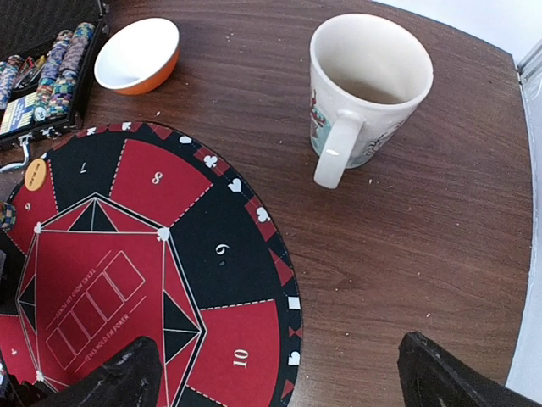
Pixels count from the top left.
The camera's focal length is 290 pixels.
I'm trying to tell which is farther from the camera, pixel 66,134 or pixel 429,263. Pixel 66,134.
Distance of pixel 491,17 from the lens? Pixel 491,17 sits about 305 millimetres away.
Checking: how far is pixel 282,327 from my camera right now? It's about 264 millimetres away.
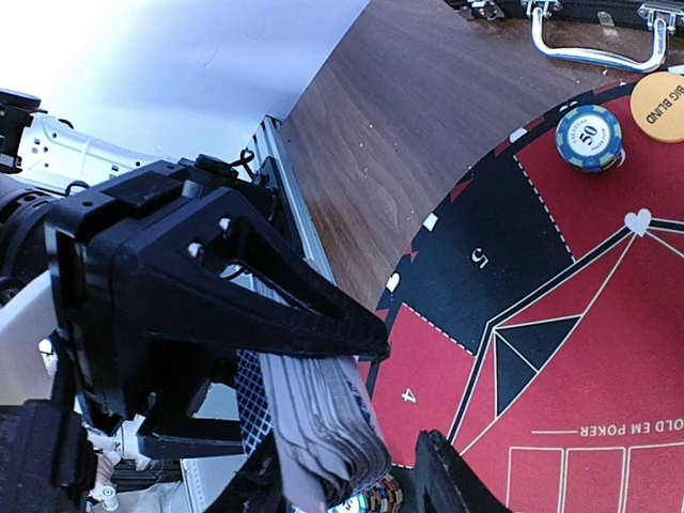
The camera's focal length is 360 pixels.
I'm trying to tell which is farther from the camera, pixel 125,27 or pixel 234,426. Pixel 125,27.
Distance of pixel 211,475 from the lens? Pixel 211,475 sits about 498 millimetres away.
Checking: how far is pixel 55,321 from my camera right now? It's about 87 millimetres away.
